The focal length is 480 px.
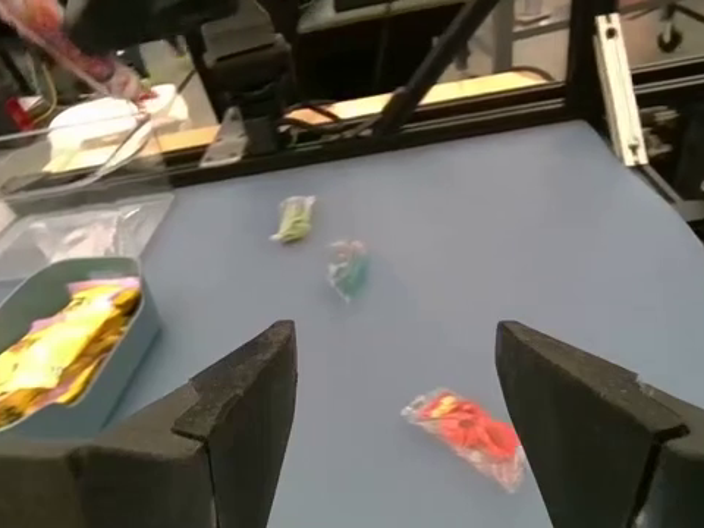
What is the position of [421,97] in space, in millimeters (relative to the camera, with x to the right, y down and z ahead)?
(76, -181, 516)

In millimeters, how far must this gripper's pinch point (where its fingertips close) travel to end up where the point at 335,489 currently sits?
181

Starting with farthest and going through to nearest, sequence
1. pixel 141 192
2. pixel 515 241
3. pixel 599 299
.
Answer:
pixel 141 192 > pixel 515 241 > pixel 599 299

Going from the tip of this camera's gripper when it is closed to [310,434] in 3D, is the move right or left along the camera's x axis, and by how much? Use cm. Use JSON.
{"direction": "left", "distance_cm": 3.6}

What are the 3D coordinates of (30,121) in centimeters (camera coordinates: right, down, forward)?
(-240.1, -106.7, 352.8)

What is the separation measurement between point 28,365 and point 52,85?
14.429ft

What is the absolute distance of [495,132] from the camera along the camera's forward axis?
21.08 inches

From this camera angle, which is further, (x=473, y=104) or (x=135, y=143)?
(x=473, y=104)

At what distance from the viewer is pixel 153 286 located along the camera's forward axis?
0.435m

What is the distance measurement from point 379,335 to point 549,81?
1.360ft

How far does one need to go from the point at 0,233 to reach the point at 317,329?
0.427 meters

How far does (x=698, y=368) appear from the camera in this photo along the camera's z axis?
0.270m

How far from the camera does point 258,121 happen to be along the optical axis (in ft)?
1.781

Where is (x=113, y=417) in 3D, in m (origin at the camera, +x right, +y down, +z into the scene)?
(-0.164, 0.105, 0.324)

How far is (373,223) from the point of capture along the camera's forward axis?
44.4 cm

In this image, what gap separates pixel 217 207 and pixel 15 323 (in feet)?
0.740

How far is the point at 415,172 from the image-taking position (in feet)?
1.647

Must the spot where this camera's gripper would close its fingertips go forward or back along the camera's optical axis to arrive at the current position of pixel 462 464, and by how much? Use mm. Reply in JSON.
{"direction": "forward", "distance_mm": 145}

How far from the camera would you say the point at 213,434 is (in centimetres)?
6.1

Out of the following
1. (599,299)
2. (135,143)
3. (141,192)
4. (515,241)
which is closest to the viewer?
(599,299)

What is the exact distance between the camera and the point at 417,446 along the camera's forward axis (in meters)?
0.267

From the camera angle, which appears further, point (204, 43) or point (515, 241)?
point (204, 43)

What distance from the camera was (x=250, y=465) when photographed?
0.073 m

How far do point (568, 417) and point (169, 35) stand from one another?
0.606 feet

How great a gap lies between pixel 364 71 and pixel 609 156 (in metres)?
0.516

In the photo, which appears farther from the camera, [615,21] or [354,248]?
[615,21]

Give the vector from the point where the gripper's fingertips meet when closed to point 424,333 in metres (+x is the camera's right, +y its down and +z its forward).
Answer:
(0.040, 0.028, 0.220)
